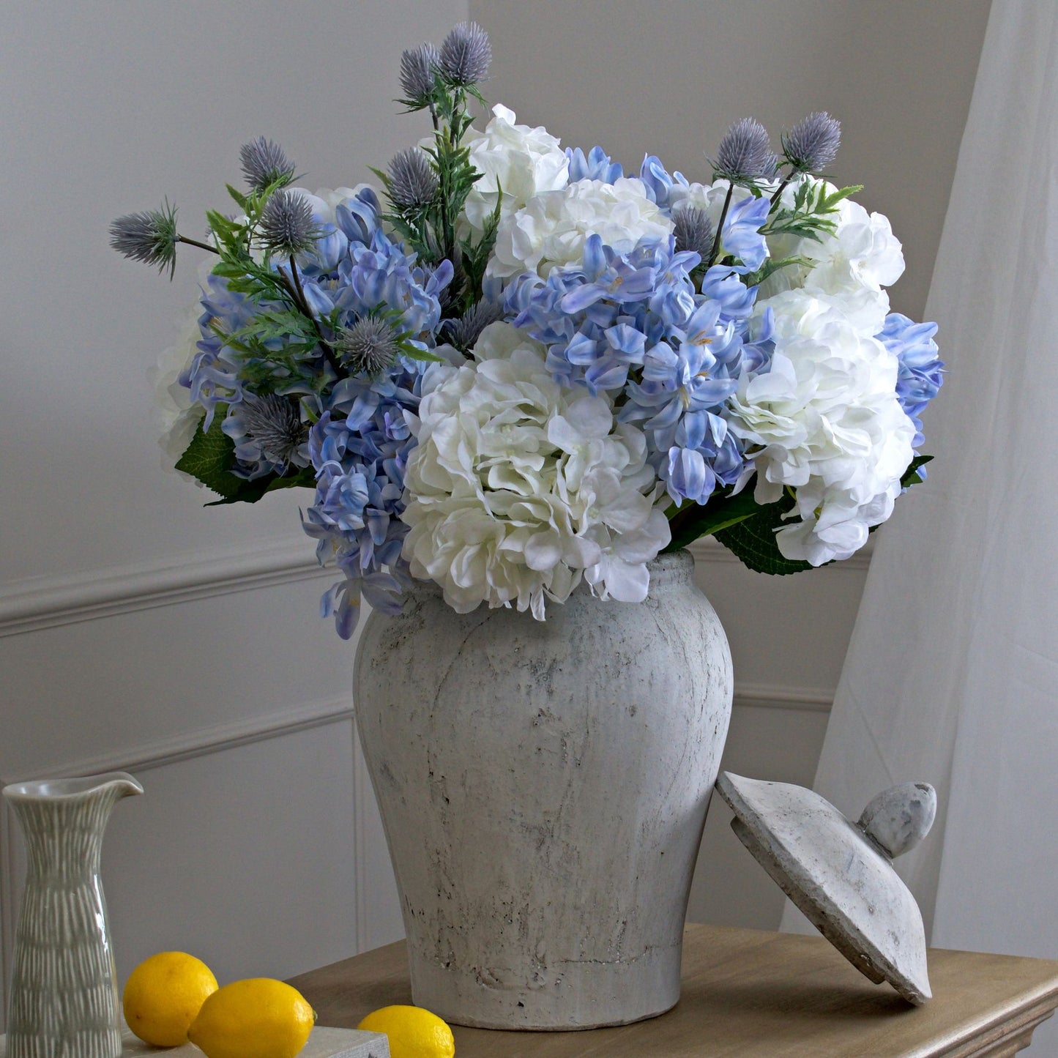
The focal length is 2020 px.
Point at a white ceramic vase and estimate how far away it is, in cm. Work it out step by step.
Pixel: (545, 794)
Opposite edges: (528, 1026), (579, 591)
Size in pixels = √((579 - 528)² + (1026 - 591)²) = 438 px
Real size ≈ 26.7 cm
Distance from the camera = focal length × real size / size in pixels = 2020 × 26.7 / 438 = 123.1 cm
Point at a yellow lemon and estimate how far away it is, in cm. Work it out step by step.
Pixel: (166, 996)
Opposite edges: (140, 1038), (192, 955)
Size in pixels = √((192 - 140)² + (1038 - 955)²) = 98 px
Real size ≈ 5.6 cm
Distance from the camera = focal length × real size / size in pixels = 2020 × 5.6 / 98 = 115.4 cm
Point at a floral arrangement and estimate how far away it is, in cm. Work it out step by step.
Pixel: (549, 354)
Opposite edges: (194, 341), (936, 373)
Size in pixels = √((936 - 194)² + (373 - 341)²) = 743 px
Real size ≈ 42.6 cm
Distance from the camera = focal length × real size / size in pixels = 2020 × 42.6 / 743 = 115.8 cm
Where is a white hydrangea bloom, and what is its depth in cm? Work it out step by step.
Pixel: (525, 485)
Opposite edges: (432, 367), (622, 600)
Size in pixels = √((622 - 432)² + (600 - 367)²) = 301 px
Real size ≈ 16.7 cm
Distance from the camera = focal length × real size / size in pixels = 2020 × 16.7 / 301 = 112.1 cm
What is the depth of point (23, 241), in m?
1.596
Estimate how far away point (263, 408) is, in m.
1.178
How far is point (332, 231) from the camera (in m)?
1.172
